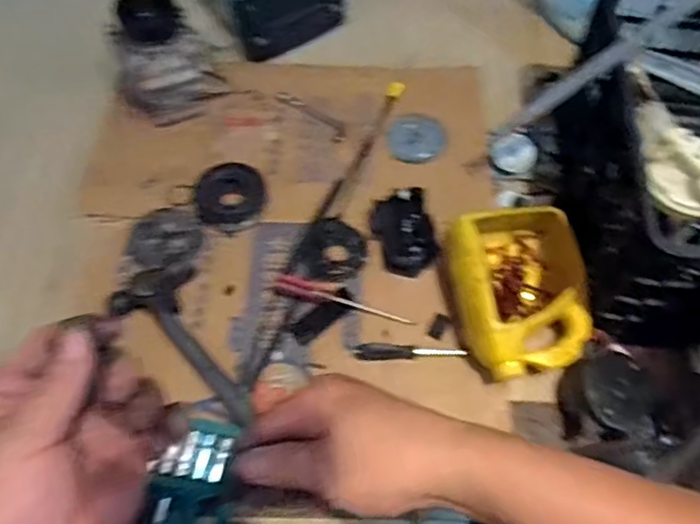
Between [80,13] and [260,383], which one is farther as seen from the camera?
[80,13]

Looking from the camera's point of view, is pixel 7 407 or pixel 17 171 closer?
pixel 7 407

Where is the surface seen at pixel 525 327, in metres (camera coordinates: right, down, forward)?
(0.231, 0.086, 0.786)

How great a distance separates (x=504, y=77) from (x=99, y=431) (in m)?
1.007

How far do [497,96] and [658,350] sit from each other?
21.11 inches

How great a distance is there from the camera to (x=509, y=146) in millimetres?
988

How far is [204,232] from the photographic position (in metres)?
0.964

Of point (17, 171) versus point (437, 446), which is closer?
point (437, 446)

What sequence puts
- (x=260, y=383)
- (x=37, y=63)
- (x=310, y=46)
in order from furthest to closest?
(x=37, y=63)
(x=310, y=46)
(x=260, y=383)

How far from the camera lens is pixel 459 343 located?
2.853ft

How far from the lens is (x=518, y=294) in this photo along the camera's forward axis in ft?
2.885

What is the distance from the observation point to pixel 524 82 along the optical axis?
1.125 metres

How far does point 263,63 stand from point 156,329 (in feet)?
1.791

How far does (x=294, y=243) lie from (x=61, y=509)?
67.1 centimetres

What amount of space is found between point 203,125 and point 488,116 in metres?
0.498

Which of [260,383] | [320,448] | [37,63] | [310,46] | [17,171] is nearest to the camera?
[320,448]

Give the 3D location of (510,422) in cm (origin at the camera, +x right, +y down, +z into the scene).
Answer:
(21.8, 21.6, 81.5)

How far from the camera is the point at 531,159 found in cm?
98.3

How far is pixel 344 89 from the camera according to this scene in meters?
1.103

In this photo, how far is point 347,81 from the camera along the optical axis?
1.116 metres

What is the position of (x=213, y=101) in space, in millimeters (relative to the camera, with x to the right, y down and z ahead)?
(-234, -283, 1110)

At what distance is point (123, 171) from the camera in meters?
1.068

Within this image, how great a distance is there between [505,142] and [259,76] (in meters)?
0.463
